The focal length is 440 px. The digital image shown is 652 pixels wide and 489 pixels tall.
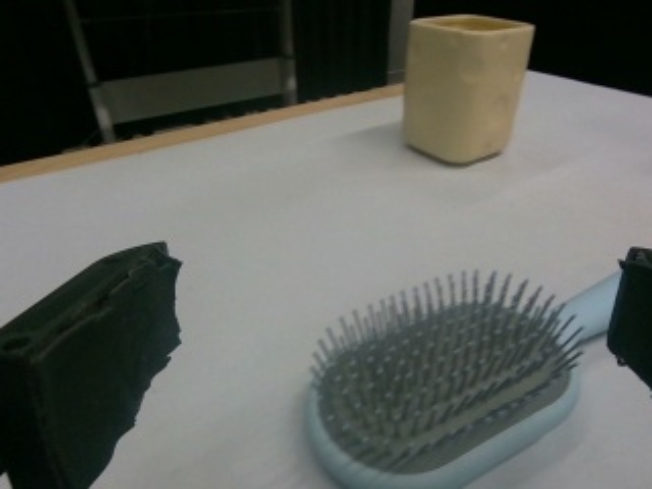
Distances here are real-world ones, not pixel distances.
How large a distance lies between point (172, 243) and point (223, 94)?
1657 millimetres

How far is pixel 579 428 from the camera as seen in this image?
0.179m

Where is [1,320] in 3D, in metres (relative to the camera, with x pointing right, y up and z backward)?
(-0.170, -0.040, -0.240)

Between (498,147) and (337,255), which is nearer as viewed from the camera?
(337,255)

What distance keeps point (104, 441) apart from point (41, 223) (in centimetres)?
30.9

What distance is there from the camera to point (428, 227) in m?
0.310

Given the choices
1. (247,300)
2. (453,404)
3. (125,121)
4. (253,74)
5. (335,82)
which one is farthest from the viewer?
(335,82)

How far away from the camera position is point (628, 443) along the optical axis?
0.565ft

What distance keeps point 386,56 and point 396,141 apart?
8.206 feet

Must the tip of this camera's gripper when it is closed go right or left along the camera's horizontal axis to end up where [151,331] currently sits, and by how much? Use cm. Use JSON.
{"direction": "left", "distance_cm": 4.7}

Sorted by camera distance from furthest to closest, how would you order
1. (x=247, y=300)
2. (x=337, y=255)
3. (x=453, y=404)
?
1. (x=337, y=255)
2. (x=247, y=300)
3. (x=453, y=404)

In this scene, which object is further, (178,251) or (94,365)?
(178,251)

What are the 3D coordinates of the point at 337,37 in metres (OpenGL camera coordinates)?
(0.065, 1.155, -2.464)

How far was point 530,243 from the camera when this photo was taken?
289 mm

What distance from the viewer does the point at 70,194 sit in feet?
1.175

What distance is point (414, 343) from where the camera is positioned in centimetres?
17.2

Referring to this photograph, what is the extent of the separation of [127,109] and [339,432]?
1702 millimetres

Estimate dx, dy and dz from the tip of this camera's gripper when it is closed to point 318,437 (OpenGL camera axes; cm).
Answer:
(-1.9, -6.7, -5.7)

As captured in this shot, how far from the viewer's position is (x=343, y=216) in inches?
12.70

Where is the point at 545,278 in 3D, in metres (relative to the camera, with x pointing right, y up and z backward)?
(0.133, -0.020, -0.260)

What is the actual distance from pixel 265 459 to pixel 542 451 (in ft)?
0.361

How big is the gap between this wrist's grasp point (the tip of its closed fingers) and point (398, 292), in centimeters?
14.4

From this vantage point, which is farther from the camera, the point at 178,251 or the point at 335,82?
the point at 335,82

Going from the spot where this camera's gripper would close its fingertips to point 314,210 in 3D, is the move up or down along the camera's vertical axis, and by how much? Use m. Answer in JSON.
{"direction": "up", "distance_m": 0.033}

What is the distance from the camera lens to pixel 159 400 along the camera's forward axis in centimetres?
19.8

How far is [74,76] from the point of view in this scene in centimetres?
148.7

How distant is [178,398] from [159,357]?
0.129 m
